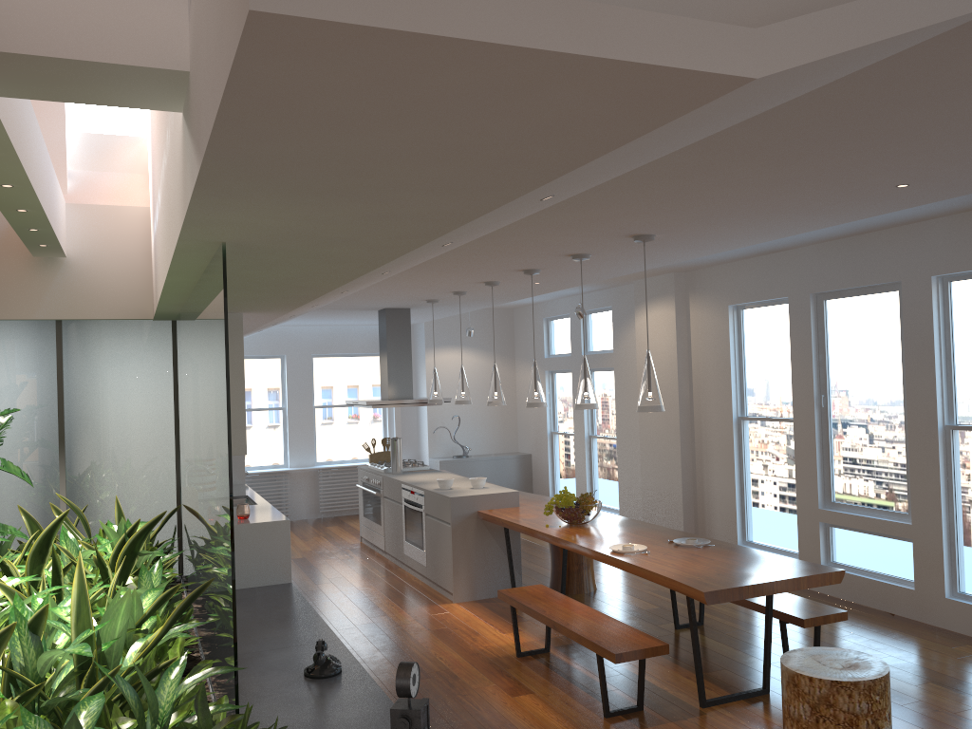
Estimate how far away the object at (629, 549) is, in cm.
500.7
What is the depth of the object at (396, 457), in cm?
845.9
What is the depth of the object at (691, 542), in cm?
512.8
